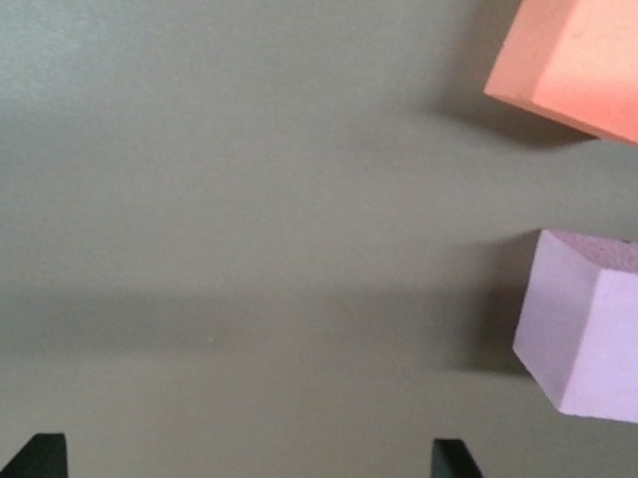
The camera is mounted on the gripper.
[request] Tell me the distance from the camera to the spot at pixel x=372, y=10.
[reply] 26.8 centimeters
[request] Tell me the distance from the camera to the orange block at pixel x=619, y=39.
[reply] 21.8 centimeters
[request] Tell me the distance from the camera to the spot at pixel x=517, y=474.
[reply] 33.1 centimeters
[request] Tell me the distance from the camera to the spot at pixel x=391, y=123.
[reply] 28.1 centimeters
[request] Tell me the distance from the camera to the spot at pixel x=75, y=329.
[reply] 30.2 centimeters
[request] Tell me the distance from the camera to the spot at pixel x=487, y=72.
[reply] 27.7 centimeters
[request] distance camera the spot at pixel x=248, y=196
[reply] 28.7 centimeters
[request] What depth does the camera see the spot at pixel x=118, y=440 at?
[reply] 31.8 centimeters
